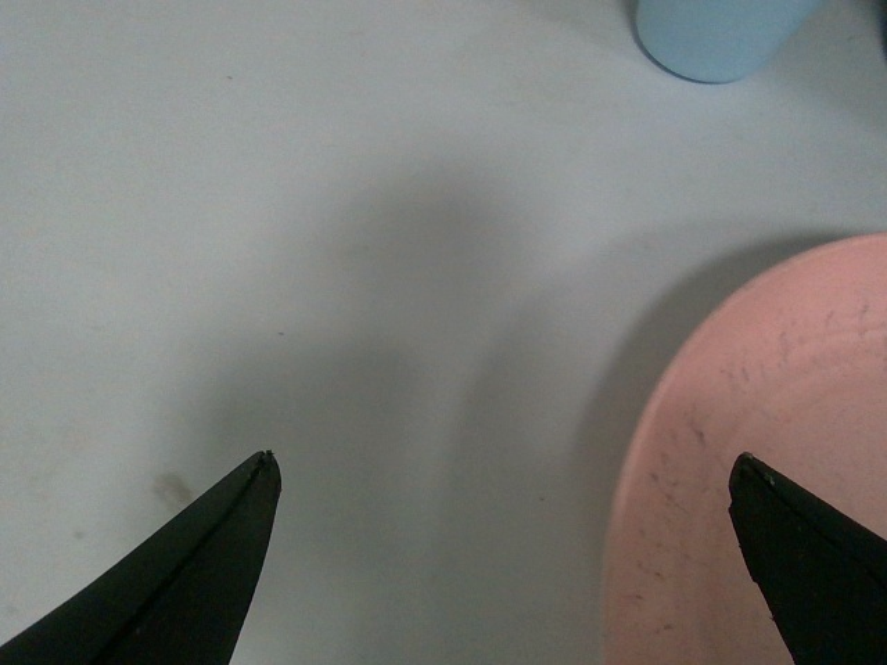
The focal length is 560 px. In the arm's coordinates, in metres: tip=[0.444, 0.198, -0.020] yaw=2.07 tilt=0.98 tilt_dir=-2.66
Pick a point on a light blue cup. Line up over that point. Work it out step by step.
Light blue cup: at (703, 40)
Where the gripper would land: (462, 513)
Offset right in the image ≈ 0.087 m
Offset up in the image ≈ 0.166 m
Image right, in the arm's axes = (cos(yaw), sin(yaw)) = (cos(2.07), sin(2.07)) = (-0.479, 0.878)
Image up, in the arm's axes = (-sin(yaw), cos(yaw)) = (-0.878, -0.479)
Move = offset right · image right + offset up · image up = 0.087 · (-0.479, 0.878) + 0.166 · (-0.878, -0.479) = (-0.187, -0.003) m
Goal = tip + move = (0.444, 0.198) + (-0.187, -0.003) = (0.257, 0.195) m
Length of the move = √((-0.187)² + (-0.003)²) = 0.187 m
Lined up already (within 0.02 m)? 0.187 ≥ 0.02, so no
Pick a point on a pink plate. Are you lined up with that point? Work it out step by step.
Pink plate: at (778, 380)
Where the gripper would land: (462, 513)
Offset right in the image ≈ 0.099 m
Offset up in the image ≈ 0.041 m
Image right, in the arm's axes = (cos(yaw), sin(yaw)) = (cos(2.07), sin(2.07)) = (-0.479, 0.878)
Image up, in the arm's axes = (-sin(yaw), cos(yaw)) = (-0.878, -0.479)
Move = offset right · image right + offset up · image up = 0.099 · (-0.479, 0.878) + 0.041 · (-0.878, -0.479) = (-0.083, 0.067) m
Goal = tip + move = (0.444, 0.198) + (-0.083, 0.067) = (0.361, 0.265) m
Length of the move = √((-0.083)² + 0.067²) = 0.107 m
Lined up (within 0.02 m)? 0.107 ≥ 0.02, so no
